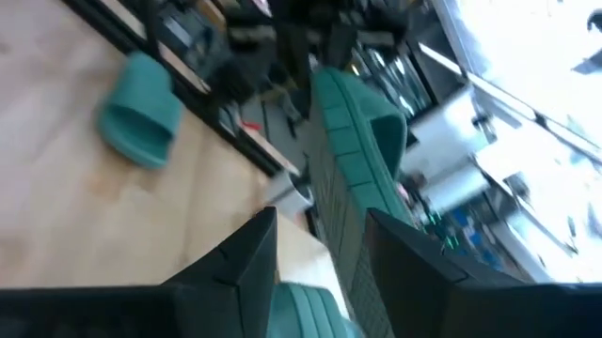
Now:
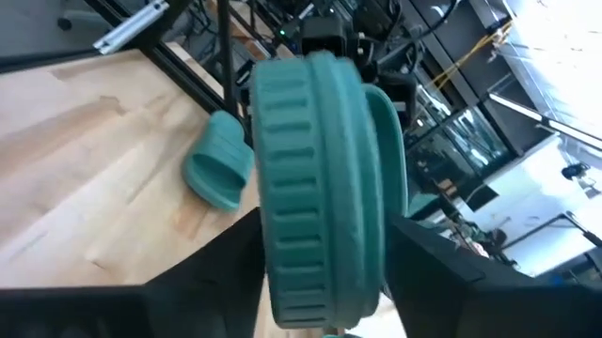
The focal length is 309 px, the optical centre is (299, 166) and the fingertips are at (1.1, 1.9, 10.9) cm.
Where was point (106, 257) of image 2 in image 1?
[8, 228]
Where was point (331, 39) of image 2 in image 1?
out of view
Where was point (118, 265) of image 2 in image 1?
[24, 235]
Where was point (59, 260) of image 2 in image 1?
out of view
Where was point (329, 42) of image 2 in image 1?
out of view
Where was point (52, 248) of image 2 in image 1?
out of view
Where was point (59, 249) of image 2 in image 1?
out of view
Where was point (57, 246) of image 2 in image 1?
out of view
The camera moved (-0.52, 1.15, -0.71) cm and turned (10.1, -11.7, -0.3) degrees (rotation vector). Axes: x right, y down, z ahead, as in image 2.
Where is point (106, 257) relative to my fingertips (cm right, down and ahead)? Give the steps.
Same point in image 1: (8, 228)
Lens distortion: small
Corrected for the turn = (8, 228) rotated by (-10.1, 11.7, 0.3) degrees = (99, 272)
Parallax in y = 272 - 257 = 15 px
Pixels from centre = 272 - 166 = 106 px
Depth = (focal length * move down - pixels from centre * move ahead) / parallax = (309 * 1.15 - 106 * (-0.71)) / 15 = (355.35 - (-75.26)) / 15 = 430.61 / 15 = 28.7 cm
Right of the camera ~ -18.2 cm
Down from the camera ~ 8.7 cm
From the fingertips = (right, down, depth) - fingertips = (-18.2, 8.7, 28.7) - (1.1, 1.9, 10.9) = (-19.3, 6.8, 17.8) cm
Between the fingers? no
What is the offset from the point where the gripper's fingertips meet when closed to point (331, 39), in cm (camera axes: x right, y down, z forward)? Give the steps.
Same point in image 1: out of view, so can't triangulate
Estimated depth ~ 29.9 cm
Right of the camera = (x - centre x) * depth / focal length = (331 - 299) * 29.9 / 309 = 3.1 cm
Down from the camera = (y - centre y) * depth / focal length = (39 - 166) * 29.9 / 309 = -12.3 cm
From the fingertips = (right, down, depth) - fingertips = (3.1, -12.3, 29.9) - (1.1, 1.9, 10.9) = (2.0, -14.2, 19.0) cm
Between the fingers? no
